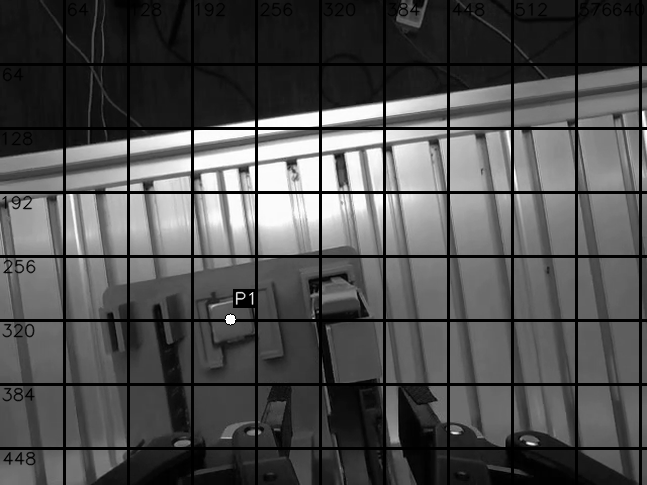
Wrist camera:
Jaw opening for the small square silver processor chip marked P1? 3.2 cm
